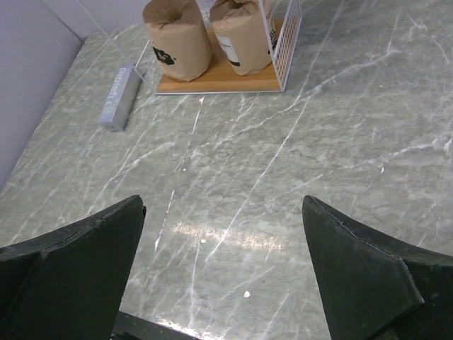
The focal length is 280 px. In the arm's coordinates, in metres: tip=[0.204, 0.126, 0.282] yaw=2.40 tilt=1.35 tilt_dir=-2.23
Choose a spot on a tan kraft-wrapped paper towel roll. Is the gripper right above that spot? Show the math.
Tan kraft-wrapped paper towel roll: pixel (177, 31)
Going straight down, the gripper lands at: (300, 266)
Gap right in the image ≈ -0.159 m
Gap up in the image ≈ 0.391 m
Image right, in the arm's axes = (cos(yaw), sin(yaw)) = (cos(2.40), sin(2.40)) = (-0.737, 0.675)
Image up, in the arm's axes = (-sin(yaw), cos(yaw)) = (-0.675, -0.737)
Move = gap right × image right + gap up × image up = -0.159 × (-0.737, 0.675) + 0.391 × (-0.675, -0.737) = (-0.147, -0.395) m
Goal = tip + move = (0.204, 0.126) + (-0.147, -0.395) = (0.057, -0.269) m
Distance to move = √((-0.147)² + (-0.395)²) = 0.421 m
Lined up (within 0.02 m)? 0.421 ≥ 0.02, so no
